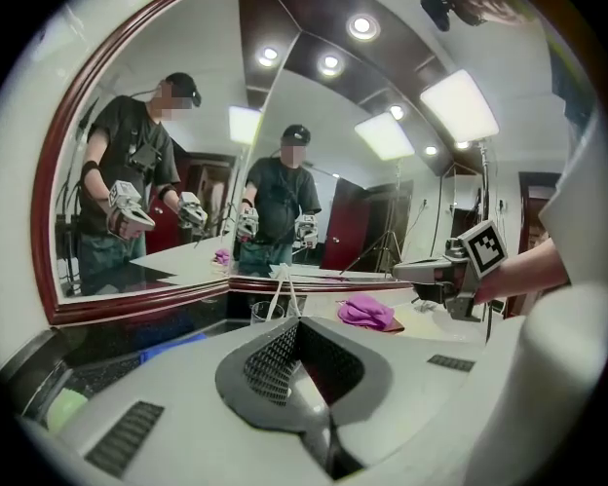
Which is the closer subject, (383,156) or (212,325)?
(212,325)

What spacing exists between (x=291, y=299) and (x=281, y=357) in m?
0.33

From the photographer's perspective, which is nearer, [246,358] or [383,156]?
[246,358]

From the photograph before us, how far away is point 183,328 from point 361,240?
7.675ft

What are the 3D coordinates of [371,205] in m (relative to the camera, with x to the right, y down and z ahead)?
(1.106, -0.603, 2.239)

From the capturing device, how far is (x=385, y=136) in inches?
31.81

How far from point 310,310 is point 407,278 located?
330 mm

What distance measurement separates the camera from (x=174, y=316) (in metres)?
0.22

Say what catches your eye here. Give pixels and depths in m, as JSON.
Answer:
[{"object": "brushes", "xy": [273, 305], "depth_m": 0.344}]

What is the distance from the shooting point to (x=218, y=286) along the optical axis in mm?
318

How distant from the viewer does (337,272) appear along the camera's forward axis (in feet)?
3.86

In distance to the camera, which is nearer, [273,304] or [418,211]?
[273,304]

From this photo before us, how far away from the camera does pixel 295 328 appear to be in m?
0.10

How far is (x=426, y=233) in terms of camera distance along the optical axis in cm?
131.2

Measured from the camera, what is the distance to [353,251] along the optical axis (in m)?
2.19

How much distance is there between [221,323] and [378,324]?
0.44 meters

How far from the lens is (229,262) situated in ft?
1.13

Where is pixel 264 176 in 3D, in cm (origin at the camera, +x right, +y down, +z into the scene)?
(-26.2, -44.7, 91.2)
